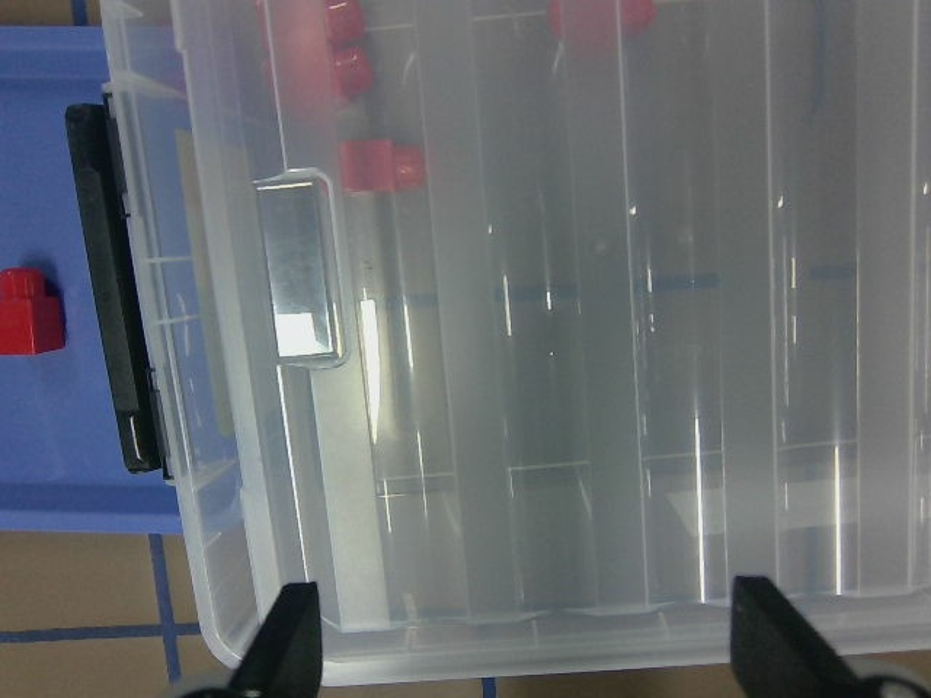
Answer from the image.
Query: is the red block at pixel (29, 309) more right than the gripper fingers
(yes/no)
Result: no
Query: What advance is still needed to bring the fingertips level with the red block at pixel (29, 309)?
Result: 28.5 cm
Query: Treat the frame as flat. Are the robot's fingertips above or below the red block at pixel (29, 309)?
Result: below
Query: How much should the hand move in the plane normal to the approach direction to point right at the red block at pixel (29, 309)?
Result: left 30.2 cm, then up 5.3 cm
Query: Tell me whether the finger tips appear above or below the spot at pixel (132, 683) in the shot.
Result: above
